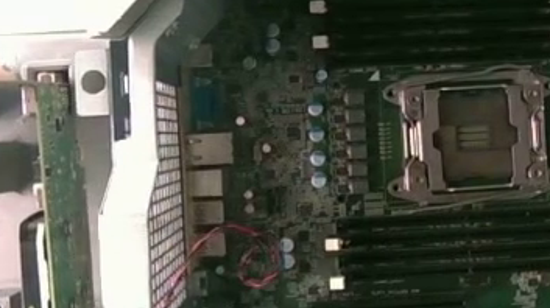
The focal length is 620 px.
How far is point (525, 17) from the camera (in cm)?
36.1
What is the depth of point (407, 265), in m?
0.356
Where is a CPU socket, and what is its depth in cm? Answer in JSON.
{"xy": [474, 126], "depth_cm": 35.8}
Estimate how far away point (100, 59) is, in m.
0.224
